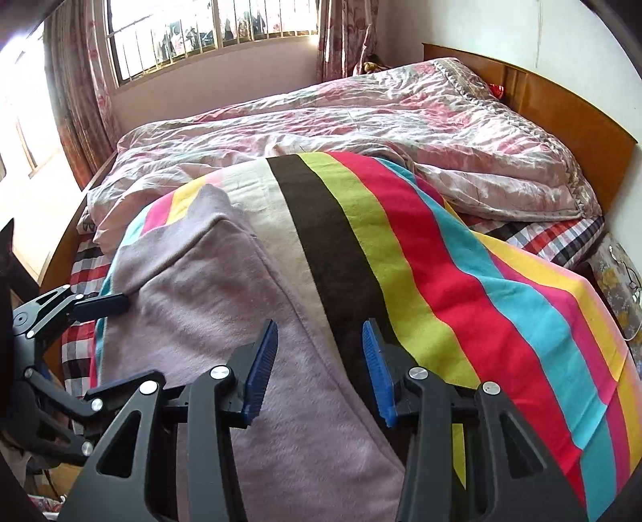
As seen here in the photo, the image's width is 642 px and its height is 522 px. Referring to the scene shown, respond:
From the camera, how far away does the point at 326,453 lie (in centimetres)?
9.7

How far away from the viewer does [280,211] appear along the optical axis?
21.8 cm

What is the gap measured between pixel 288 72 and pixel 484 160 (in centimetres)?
157.7

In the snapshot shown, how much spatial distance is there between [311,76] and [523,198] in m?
1.708

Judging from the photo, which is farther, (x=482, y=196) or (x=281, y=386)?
(x=482, y=196)

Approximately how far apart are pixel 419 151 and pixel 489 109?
72.8cm

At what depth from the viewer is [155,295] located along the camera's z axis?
15.6 centimetres

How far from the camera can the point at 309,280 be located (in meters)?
0.175

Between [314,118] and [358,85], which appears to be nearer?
[314,118]

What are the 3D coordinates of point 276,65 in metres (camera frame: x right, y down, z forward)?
(-0.343, -1.454, 1.336)

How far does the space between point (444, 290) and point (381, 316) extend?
7.3 cm

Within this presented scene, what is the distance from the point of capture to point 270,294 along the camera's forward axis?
0.482 ft

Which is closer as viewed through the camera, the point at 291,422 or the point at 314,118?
the point at 291,422

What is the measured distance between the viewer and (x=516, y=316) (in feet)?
0.563

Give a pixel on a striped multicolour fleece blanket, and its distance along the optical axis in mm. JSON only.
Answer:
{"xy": [462, 289], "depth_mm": 197}

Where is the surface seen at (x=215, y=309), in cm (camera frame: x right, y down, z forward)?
(-6.8, 2.8, 14.4)

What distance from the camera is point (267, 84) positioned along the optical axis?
55.68 inches

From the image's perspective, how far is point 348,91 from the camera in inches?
38.69
